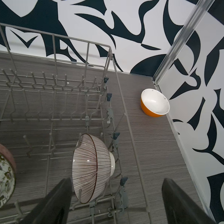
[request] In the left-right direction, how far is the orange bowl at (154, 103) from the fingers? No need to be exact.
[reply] right: 14 centimeters
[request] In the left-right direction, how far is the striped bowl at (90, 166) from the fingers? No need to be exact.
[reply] left: 6 centimeters
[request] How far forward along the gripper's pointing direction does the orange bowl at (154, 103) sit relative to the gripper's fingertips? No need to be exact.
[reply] 41 centimeters
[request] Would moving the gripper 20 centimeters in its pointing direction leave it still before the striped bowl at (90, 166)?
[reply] no
